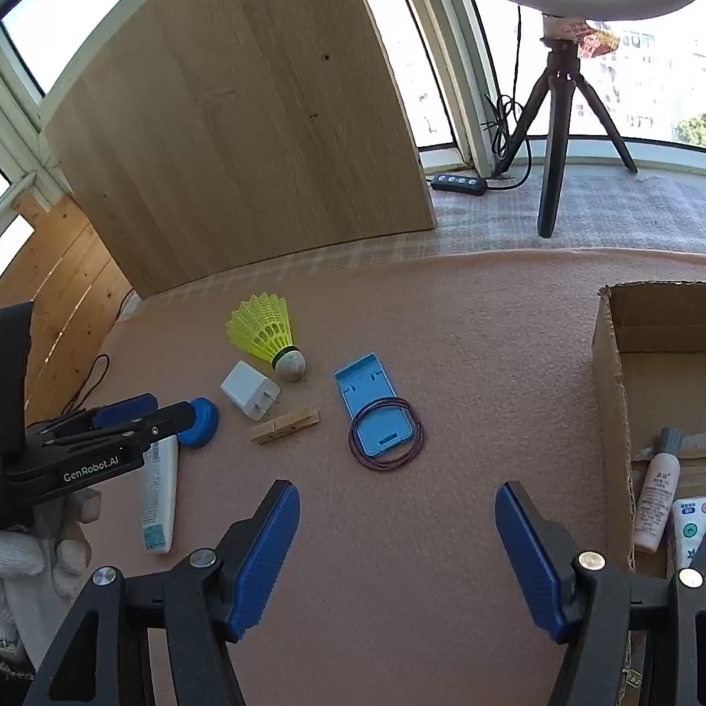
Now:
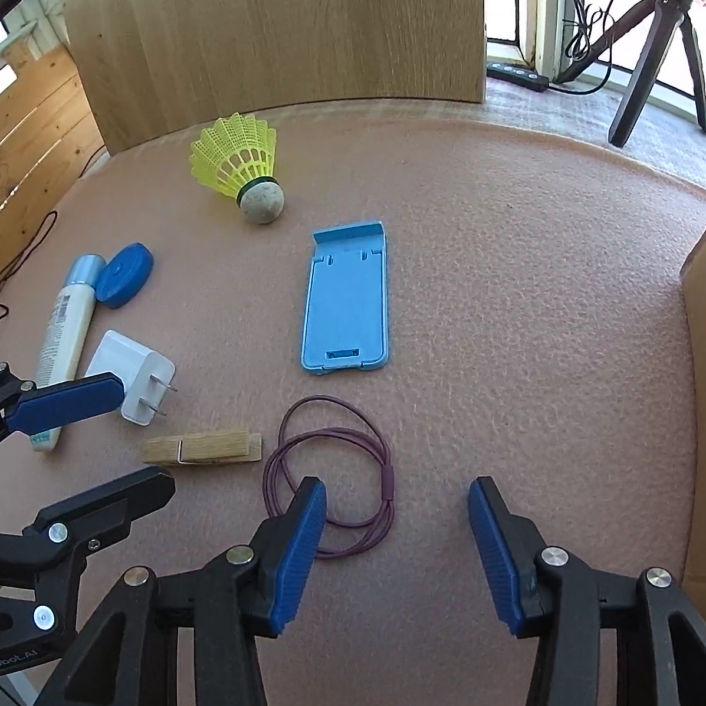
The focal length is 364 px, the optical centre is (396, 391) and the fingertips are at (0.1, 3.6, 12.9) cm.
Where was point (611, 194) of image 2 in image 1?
[537, 295]
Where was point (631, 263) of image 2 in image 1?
[551, 356]
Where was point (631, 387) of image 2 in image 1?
[550, 454]
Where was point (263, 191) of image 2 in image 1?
[290, 359]
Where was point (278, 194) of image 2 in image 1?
[300, 359]
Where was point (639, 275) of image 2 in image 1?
[557, 365]
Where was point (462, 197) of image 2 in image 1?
[424, 337]
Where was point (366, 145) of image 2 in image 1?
[353, 298]
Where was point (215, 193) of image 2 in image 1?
[253, 354]
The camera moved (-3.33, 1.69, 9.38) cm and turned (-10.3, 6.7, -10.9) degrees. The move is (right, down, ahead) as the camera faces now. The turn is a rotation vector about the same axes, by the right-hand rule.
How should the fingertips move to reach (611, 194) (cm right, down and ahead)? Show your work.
Same point in image 1: (537, 295)
Lens distortion: too large to triangulate
Depth ≈ 16.9 cm
Right of the camera ≈ 13.2 cm
Down from the camera ≈ -12.1 cm
From the fingertips = (right, down, depth) − fingertips = (13.2, -12.1, 16.9) − (0.1, 3.6, 12.9) = (13.1, -15.7, 4.0) cm
Would the fingertips close on that exact spot? no
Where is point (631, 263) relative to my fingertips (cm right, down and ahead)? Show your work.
Same point in image 1: (551, 356)
Lens distortion: too large to triangulate
Depth ≈ 15.0 cm
Right of the camera ≈ 12.1 cm
Down from the camera ≈ -6.6 cm
From the fingertips = (right, down, depth) − fingertips = (12.1, -6.6, 15.0) − (0.1, 3.6, 12.9) = (12.0, -10.2, 2.1) cm
Would the fingertips close on that exact spot? no
